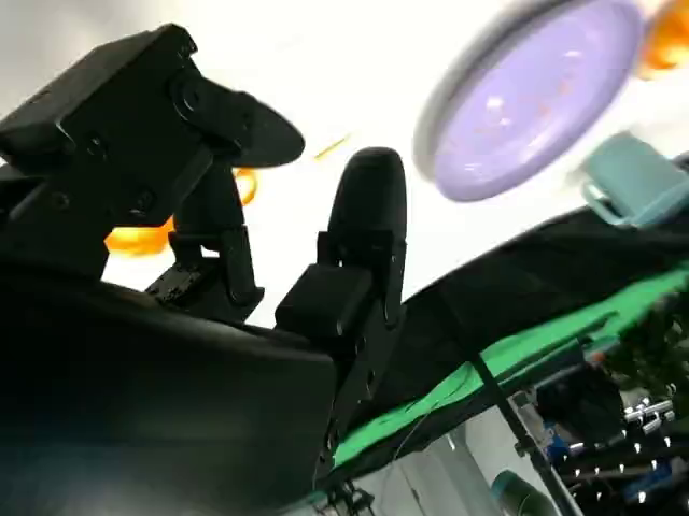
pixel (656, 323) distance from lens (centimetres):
305
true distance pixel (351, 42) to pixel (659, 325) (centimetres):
366
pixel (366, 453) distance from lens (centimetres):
96
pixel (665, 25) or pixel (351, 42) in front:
pixel (351, 42)
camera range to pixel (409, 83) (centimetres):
29
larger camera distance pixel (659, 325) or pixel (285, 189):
pixel (659, 325)
